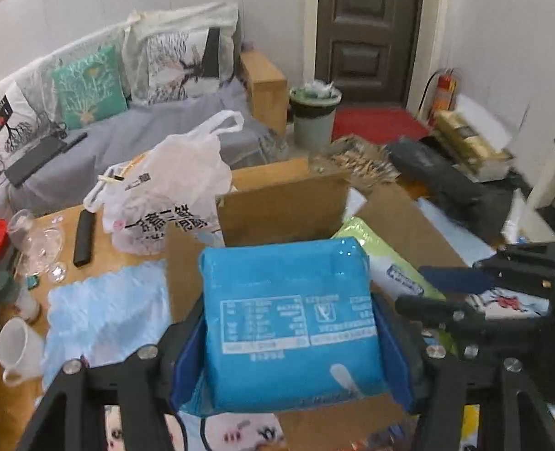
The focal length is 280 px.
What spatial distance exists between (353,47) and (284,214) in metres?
1.994

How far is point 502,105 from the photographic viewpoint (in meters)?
1.237

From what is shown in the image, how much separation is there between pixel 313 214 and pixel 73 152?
122.2cm

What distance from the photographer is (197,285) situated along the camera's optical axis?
0.212 m

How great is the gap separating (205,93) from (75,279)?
1.159m

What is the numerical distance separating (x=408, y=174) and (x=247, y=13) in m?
1.411

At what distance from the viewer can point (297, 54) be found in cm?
149.0

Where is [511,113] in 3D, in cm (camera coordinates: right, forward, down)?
(145.0, 118.6, -70.8)

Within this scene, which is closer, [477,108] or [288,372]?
[288,372]

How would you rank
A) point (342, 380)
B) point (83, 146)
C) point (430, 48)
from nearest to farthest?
1. point (342, 380)
2. point (83, 146)
3. point (430, 48)

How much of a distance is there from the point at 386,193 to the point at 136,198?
0.311 m

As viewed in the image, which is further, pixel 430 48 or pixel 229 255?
pixel 430 48

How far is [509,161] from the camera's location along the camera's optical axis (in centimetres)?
38.6

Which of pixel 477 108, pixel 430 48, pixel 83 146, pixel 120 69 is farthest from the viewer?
pixel 430 48

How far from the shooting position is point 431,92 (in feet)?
5.788

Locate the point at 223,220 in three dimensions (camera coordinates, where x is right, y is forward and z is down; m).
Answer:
(-0.050, 0.257, -0.004)

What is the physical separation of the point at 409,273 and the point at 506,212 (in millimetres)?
396

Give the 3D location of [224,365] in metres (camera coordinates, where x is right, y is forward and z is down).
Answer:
(-0.018, 0.081, 0.045)

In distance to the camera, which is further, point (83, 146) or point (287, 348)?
point (83, 146)

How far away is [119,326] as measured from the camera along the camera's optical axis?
1.046 feet

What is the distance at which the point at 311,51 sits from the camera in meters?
1.493

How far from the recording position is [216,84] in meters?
1.282

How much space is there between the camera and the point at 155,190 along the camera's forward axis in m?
0.342
